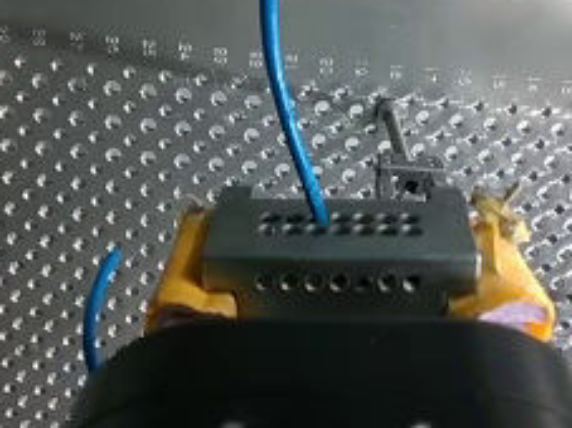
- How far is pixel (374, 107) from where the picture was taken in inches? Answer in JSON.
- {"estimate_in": 17.1}
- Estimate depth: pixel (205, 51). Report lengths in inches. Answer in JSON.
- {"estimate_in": 16.8}
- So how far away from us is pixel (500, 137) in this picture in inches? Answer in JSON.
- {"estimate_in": 17.3}
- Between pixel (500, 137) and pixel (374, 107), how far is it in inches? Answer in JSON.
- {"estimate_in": 3.0}
